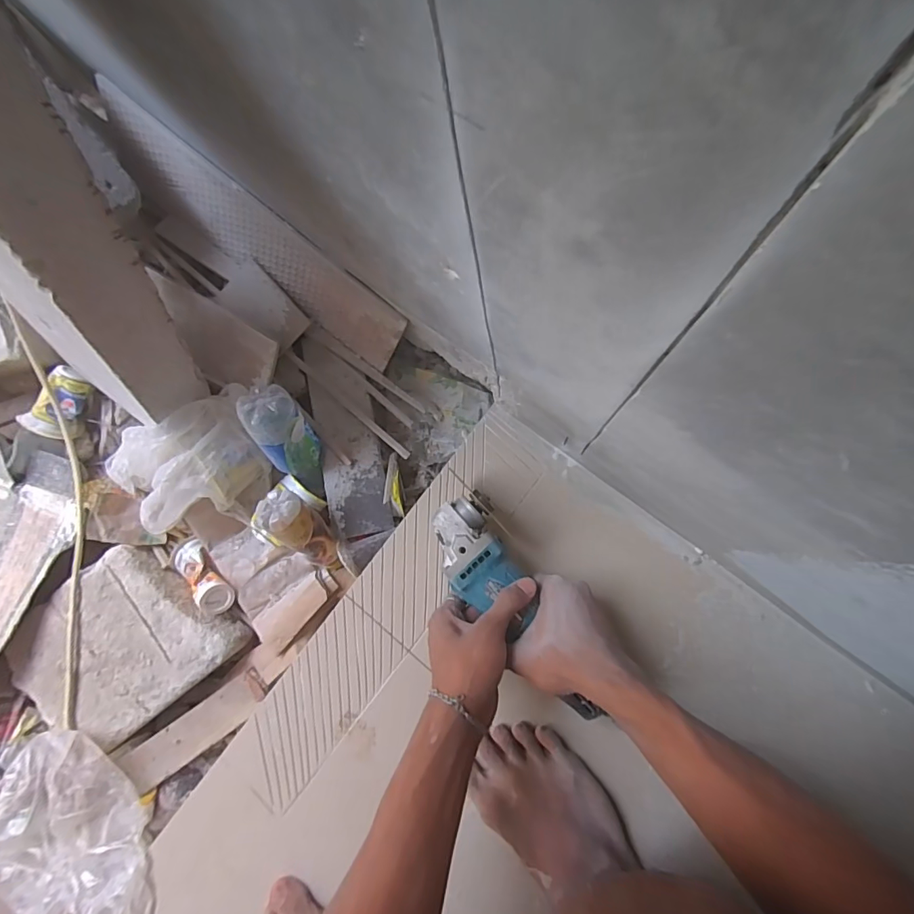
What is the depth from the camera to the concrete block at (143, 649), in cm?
59.8
